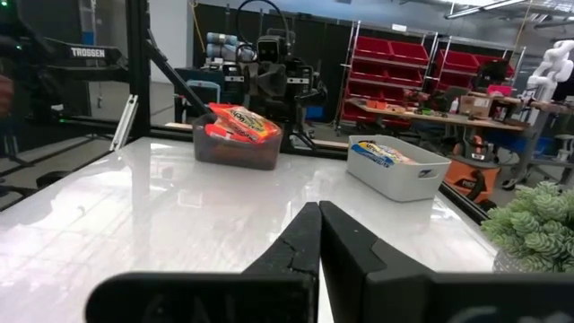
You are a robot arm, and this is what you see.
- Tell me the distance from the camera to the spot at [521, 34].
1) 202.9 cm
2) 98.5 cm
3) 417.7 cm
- 3)
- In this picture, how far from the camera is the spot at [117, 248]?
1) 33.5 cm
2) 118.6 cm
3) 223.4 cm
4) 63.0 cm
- 1)
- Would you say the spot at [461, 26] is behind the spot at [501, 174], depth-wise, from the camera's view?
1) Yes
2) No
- 1)
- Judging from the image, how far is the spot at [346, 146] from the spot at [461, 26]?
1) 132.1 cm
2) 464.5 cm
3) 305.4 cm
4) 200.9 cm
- 2)
